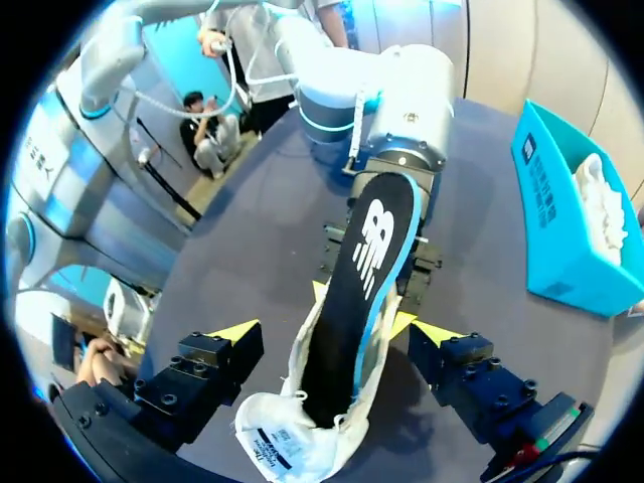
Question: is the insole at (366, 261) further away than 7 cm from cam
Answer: Yes.

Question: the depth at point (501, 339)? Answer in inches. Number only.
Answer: 7.8

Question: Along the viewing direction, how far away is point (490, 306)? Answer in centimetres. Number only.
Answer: 22.2

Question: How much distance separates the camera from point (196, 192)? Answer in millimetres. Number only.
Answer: 1817

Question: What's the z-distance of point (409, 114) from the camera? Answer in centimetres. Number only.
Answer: 18.0

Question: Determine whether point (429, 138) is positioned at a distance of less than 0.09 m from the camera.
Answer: No.

